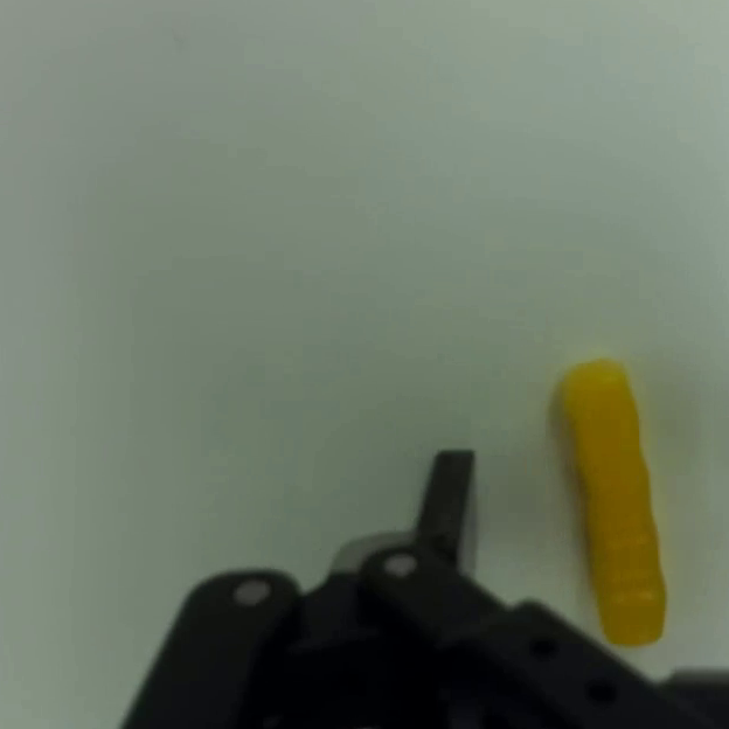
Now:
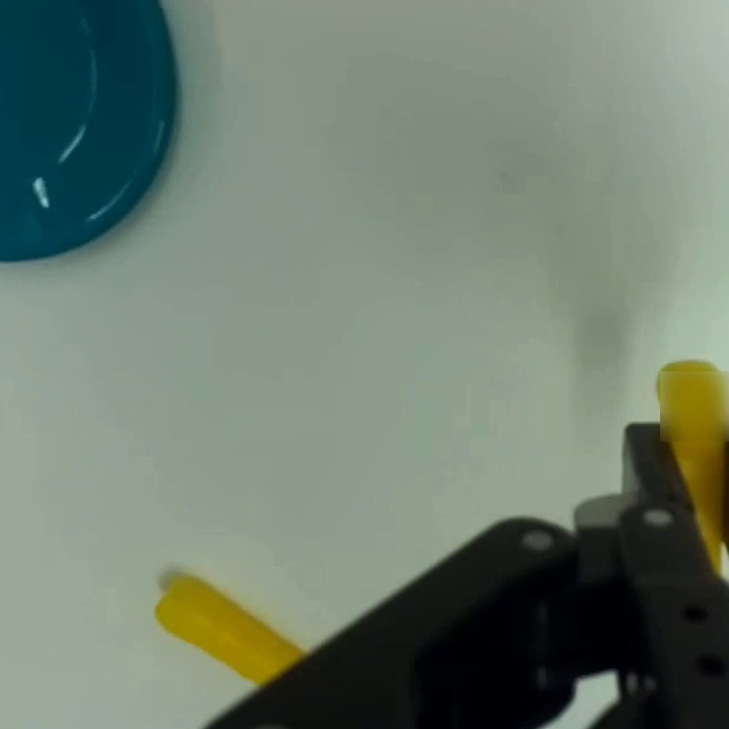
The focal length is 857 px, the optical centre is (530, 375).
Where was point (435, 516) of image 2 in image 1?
[111, 556]
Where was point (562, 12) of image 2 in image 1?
out of view
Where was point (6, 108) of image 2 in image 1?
out of view
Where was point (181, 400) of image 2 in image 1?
out of view
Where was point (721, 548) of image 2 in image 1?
moved
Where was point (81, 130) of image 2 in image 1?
out of view
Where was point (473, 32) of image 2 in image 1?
out of view
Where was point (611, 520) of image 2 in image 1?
on the gripper
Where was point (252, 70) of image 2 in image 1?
out of view
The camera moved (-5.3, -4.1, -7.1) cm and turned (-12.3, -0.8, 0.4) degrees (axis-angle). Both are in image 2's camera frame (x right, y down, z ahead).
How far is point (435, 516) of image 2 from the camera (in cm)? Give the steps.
In image 1: (111, 556)
Lens distortion: small
With the camera's turn undone = (111, 556) rotated by (12.3, 0.8, -0.4) degrees = (135, 372)
Disparity in x = 135 − 435 = -300 px
Pixels from centre = 135 − 530 = -395 px
Depth = (focal length × move right − pixels from centre × move ahead) ÷ disparity = (857 × (-5.3) − (-395) × (-7.1)) ÷ (-300) = (-4542.1 − 2804.5) ÷ (-300) = -7346.6 ÷ (-300) = 24.5 cm
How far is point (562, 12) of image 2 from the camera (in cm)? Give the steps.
In image 1: out of view, so can't triangulate
Depth by eye ≈ 18.8 cm
